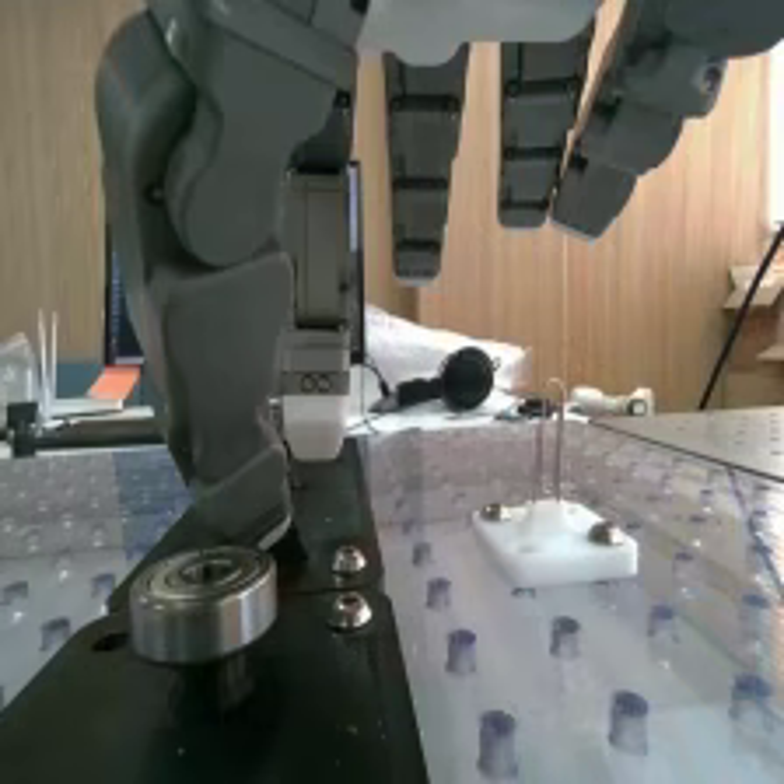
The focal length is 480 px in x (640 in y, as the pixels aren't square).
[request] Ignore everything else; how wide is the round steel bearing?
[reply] ~1 inch
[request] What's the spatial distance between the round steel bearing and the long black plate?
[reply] ~1 inch
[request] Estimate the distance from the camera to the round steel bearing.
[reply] ~3 inches
